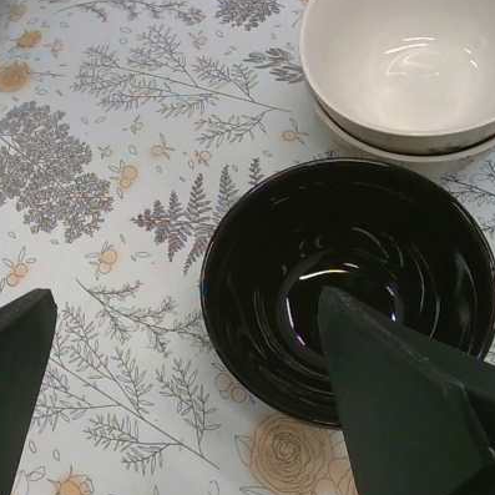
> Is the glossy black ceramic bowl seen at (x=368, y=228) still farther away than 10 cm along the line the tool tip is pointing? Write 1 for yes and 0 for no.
0
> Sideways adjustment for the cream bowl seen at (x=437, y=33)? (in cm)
right by 13.3 cm
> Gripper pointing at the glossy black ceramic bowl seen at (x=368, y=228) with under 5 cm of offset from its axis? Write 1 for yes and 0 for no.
0
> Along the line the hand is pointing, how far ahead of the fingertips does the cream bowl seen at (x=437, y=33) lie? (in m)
0.171 m
